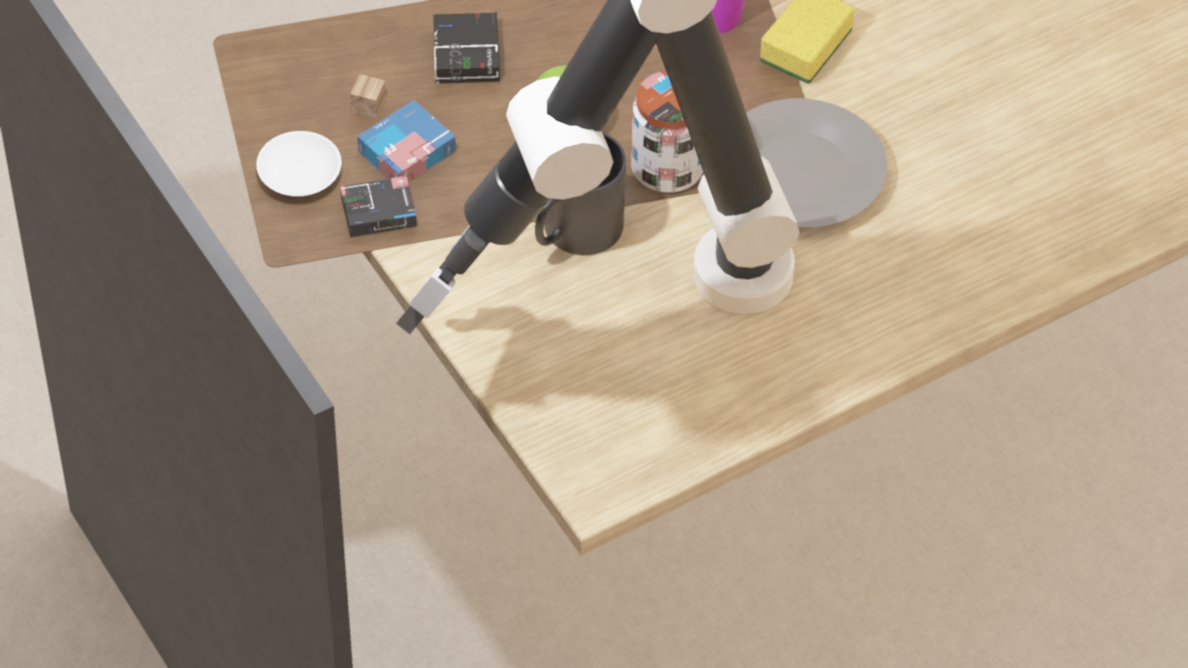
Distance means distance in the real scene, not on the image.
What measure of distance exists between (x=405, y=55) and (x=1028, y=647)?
1073 millimetres

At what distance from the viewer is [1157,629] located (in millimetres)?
4340

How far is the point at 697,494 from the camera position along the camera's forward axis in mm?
3676

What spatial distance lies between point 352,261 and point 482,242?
112.8cm

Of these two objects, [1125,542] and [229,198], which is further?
[229,198]

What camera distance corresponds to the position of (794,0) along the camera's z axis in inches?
158.43

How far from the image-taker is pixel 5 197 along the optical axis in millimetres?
4730

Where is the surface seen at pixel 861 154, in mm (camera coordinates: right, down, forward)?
(299, -200, 3922)

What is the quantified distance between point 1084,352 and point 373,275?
0.942m

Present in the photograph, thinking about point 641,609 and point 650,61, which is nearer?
point 650,61

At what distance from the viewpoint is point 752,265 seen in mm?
3740

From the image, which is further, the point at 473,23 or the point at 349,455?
the point at 349,455

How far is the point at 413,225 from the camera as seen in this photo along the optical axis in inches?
151.93

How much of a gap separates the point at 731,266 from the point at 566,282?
0.184m

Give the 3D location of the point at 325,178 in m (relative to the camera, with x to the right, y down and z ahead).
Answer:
(-0.298, -0.173, 3.894)

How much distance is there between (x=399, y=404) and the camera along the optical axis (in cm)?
453.0

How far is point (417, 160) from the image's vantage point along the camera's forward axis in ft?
12.746
